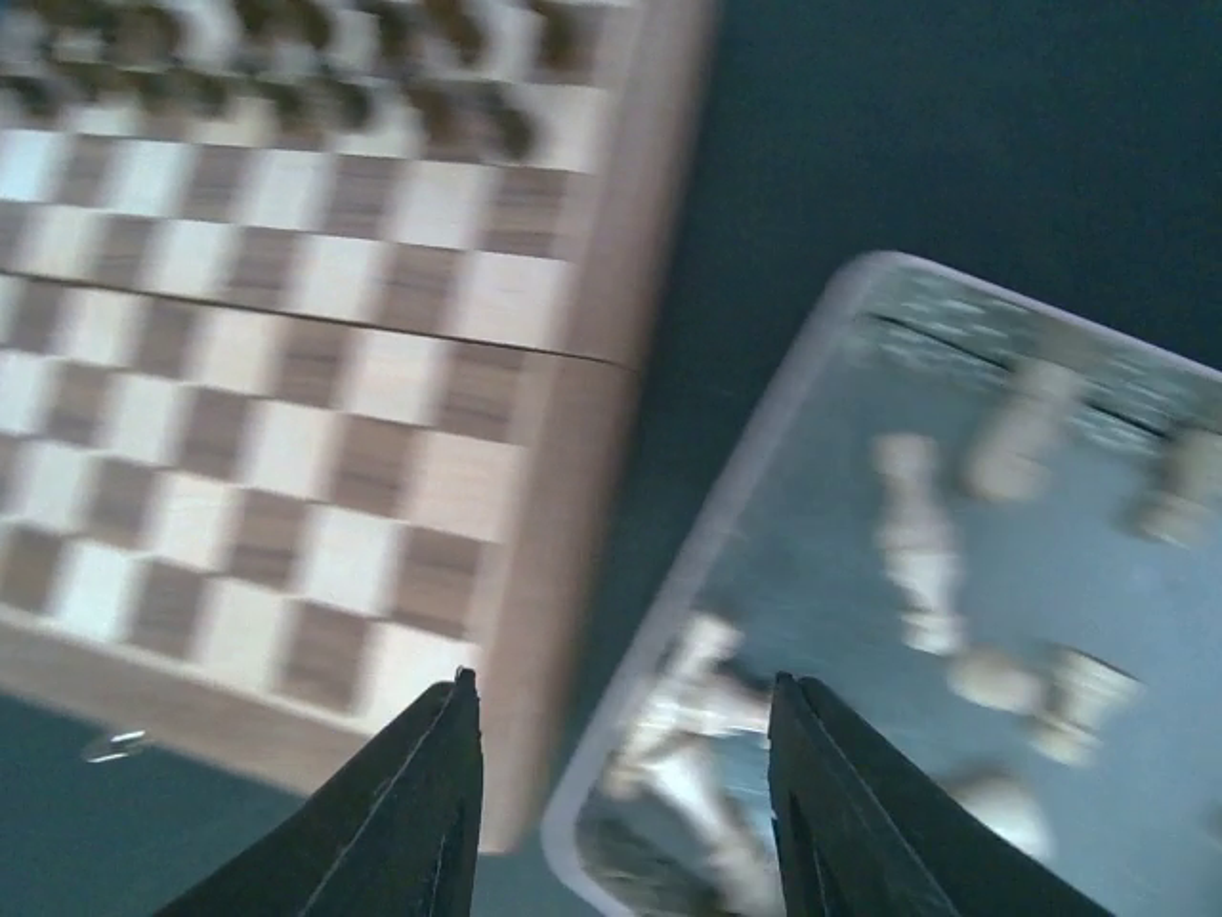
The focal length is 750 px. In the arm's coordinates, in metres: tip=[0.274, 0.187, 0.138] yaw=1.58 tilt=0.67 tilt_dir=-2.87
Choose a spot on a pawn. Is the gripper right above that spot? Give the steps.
Pawn: at (1093, 688)
Where the gripper would land: (709, 660)
Offset right in the image ~ 0.099 m
Offset up in the image ~ -0.007 m
Image right, in the arm's axes = (cos(yaw), sin(yaw)) = (cos(1.58), sin(1.58)) = (-0.009, 1.000)
Image up, in the arm's axes = (-sin(yaw), cos(yaw)) = (-1.000, -0.009)
Move = offset right * image right + offset up * image up = 0.099 * (-0.009, 1.000) + (-0.007) * (-1.000, -0.009) = (0.006, 0.099) m
Target = tip + move = (0.274, 0.187) + (0.006, 0.099) = (0.280, 0.286) m
Length of the move = sqrt(0.006**2 + 0.099**2) = 0.099 m
Lined up (within 0.02 m)? 0.099 >= 0.02, so no
